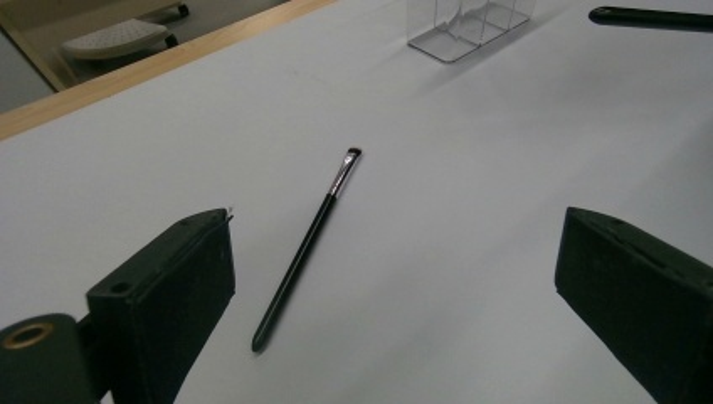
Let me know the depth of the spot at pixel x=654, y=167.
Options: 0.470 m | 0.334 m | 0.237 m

0.237 m

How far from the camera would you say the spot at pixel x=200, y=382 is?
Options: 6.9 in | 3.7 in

6.9 in

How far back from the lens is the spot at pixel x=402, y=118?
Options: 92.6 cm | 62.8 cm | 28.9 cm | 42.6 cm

28.9 cm

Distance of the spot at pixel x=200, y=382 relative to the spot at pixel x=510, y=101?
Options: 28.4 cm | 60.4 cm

28.4 cm

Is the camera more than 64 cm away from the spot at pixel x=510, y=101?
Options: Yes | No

No

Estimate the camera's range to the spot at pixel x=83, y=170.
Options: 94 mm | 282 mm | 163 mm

282 mm

